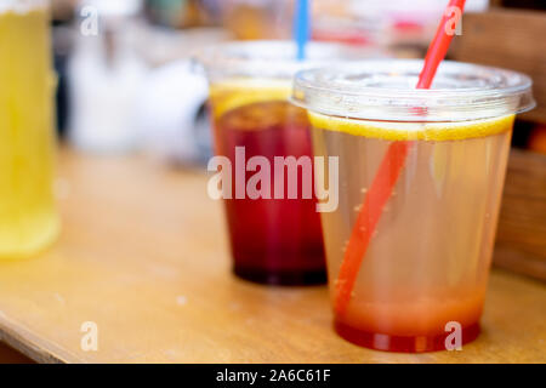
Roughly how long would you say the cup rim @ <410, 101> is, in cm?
In the real world, the longest dimension of the cup rim @ <410, 101> is about 9.7 cm.

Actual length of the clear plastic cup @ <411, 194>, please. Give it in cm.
Judging from the image, the clear plastic cup @ <411, 194> is about 11.8 cm long.

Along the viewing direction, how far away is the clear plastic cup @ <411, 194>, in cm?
The camera sees the clear plastic cup @ <411, 194> at a depth of 49.7 cm.

